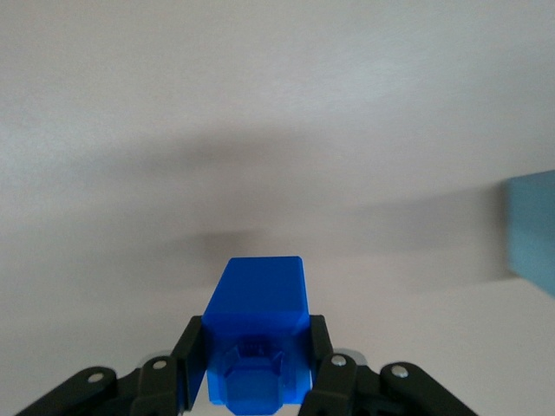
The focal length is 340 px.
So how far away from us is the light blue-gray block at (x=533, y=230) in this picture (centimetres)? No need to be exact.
It's about 27 cm away.
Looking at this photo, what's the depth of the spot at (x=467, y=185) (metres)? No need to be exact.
That's 0.30 m.
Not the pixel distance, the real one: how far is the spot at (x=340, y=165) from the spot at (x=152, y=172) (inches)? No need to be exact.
Around 7 in, point to point.
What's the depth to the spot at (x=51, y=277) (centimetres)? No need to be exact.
About 32 cm.
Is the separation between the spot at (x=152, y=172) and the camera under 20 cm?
no
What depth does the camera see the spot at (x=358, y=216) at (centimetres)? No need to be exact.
About 31 cm from the camera.
